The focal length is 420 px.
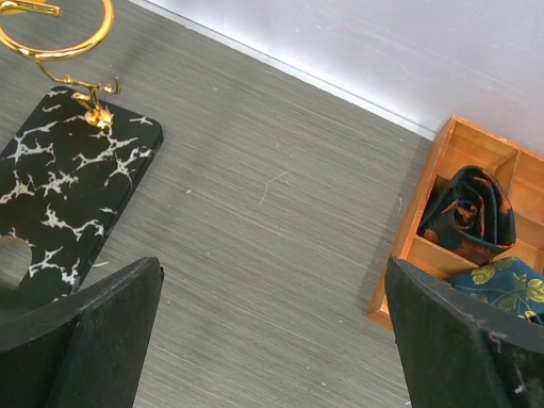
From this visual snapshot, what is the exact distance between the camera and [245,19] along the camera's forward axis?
0.549m

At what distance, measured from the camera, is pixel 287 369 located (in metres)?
0.403

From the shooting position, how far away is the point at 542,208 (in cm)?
50.7

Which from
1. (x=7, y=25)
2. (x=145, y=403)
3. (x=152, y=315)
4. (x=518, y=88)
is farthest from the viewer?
(x=7, y=25)

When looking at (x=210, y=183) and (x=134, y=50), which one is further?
(x=134, y=50)

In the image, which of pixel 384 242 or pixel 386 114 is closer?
pixel 384 242

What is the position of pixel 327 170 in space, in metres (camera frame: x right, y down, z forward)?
(0.066, -0.039, 0.500)

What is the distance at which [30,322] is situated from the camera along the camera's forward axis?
8.7cm

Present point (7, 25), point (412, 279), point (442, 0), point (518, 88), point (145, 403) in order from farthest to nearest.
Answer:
1. point (7, 25)
2. point (518, 88)
3. point (442, 0)
4. point (145, 403)
5. point (412, 279)

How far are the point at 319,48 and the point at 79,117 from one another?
0.984ft

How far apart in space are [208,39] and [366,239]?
33.4 cm

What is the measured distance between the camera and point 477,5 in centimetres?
40.6

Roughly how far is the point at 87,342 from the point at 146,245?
14.01 inches

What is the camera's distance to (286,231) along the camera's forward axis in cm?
46.3

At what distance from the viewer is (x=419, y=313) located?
11.2 centimetres

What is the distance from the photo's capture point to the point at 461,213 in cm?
44.2

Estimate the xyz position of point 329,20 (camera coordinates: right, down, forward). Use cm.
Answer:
(6.8, -21.5, 49.5)

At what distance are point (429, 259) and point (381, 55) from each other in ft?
0.807

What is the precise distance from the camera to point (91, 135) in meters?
0.462

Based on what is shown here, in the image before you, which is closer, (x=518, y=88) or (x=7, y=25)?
(x=518, y=88)

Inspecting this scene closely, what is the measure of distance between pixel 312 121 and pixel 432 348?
446mm

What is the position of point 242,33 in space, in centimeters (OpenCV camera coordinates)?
(-4.0, -22.9, 57.0)

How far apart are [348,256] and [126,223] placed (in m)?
0.242
